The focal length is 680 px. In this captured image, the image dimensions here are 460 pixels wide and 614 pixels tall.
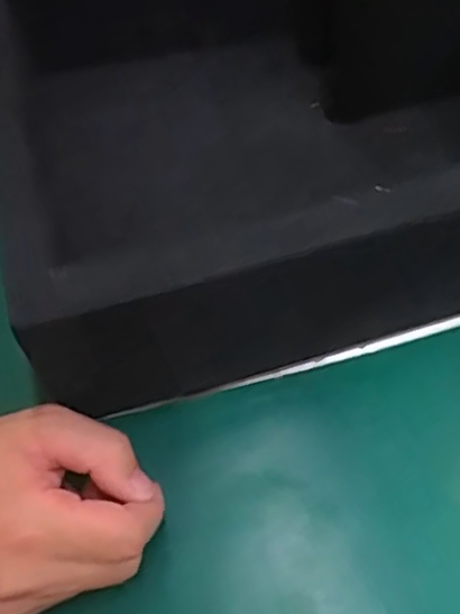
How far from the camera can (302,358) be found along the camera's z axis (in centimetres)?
39.6

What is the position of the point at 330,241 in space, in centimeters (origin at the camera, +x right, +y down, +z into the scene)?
(4.5, -2.9, 30.1)

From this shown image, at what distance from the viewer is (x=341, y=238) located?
302 mm

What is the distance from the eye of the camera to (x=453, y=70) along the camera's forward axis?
1.430 ft

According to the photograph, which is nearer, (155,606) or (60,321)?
(60,321)

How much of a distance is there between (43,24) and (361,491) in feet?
1.180

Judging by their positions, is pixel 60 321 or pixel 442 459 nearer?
pixel 60 321

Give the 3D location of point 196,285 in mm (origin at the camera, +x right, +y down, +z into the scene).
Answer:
(-14, -9, 293)

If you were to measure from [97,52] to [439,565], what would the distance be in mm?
403

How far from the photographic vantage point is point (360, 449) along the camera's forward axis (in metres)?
0.366

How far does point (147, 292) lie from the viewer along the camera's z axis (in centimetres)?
28.7

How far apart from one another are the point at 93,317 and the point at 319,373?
0.152 m

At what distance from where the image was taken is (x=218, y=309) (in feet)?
1.031

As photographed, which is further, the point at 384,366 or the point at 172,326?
the point at 384,366

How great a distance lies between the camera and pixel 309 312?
14.06 inches

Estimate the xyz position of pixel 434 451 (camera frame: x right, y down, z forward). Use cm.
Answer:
(11.2, 7.8, 36.4)

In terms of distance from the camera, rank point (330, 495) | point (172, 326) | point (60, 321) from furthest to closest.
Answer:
1. point (330, 495)
2. point (172, 326)
3. point (60, 321)

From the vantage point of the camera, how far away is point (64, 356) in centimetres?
31.3

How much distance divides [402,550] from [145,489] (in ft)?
0.439

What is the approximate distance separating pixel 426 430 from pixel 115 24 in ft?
1.139

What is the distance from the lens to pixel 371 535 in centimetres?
34.9

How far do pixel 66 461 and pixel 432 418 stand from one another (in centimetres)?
19.3

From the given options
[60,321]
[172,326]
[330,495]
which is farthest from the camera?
[330,495]
